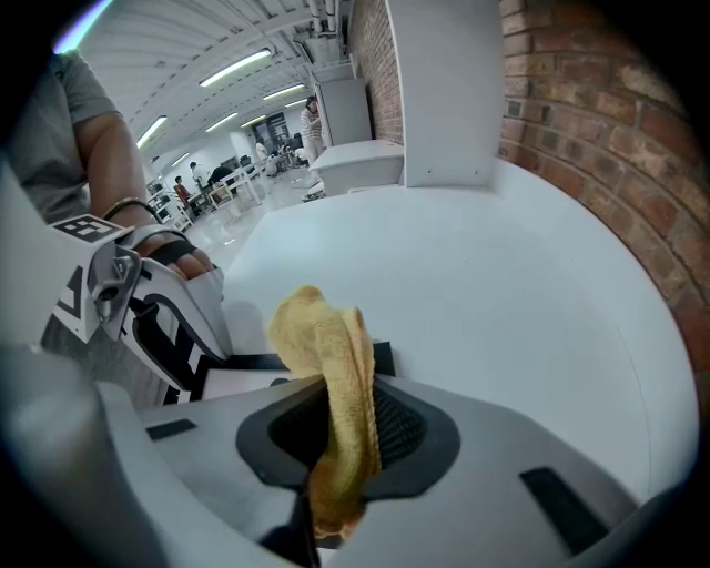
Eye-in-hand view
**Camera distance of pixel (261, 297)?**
7.7 inches

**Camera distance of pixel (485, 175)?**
12.2 inches

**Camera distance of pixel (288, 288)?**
7.7 inches

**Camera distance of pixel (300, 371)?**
4.4 inches

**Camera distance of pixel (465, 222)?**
9.1 inches

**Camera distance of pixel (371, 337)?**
5.6 inches

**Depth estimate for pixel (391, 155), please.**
28.3 inches

